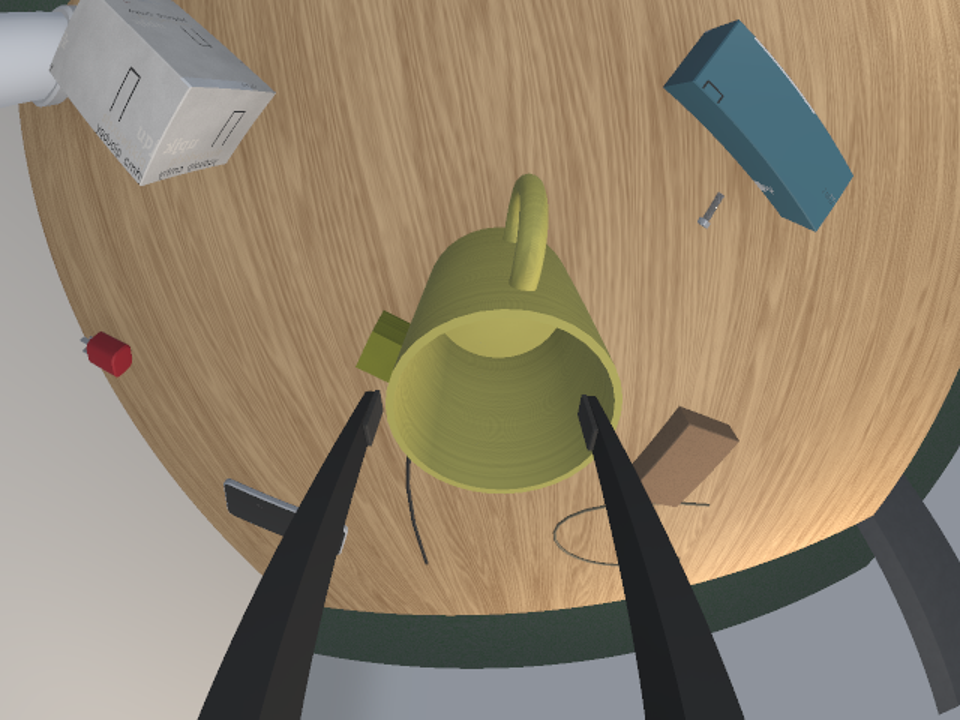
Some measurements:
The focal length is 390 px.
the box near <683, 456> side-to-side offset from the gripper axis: 161 millimeters right
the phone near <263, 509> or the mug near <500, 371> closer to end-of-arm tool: the mug
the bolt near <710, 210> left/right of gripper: right
